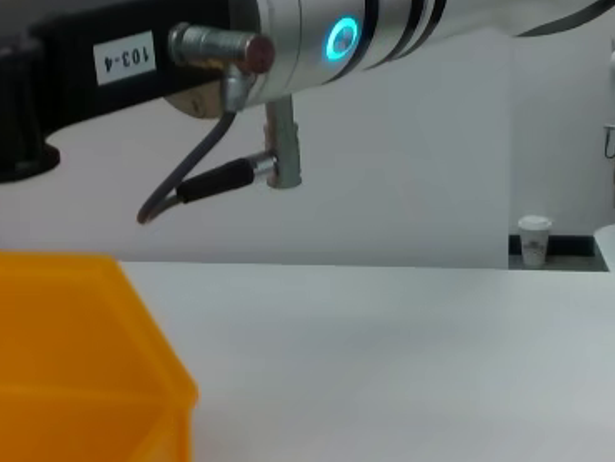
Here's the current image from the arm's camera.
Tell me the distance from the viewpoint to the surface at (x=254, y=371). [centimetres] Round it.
Approximately 59 centimetres.

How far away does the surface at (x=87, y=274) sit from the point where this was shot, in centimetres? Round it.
Depth: 42 centimetres.

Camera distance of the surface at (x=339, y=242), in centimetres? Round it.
The depth is 77 centimetres.

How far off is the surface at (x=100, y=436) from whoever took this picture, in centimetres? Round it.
That's 44 centimetres.

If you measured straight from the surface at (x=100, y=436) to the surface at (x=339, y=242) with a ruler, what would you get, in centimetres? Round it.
Somewhere around 35 centimetres.

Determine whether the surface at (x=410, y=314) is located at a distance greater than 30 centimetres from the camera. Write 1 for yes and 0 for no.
1

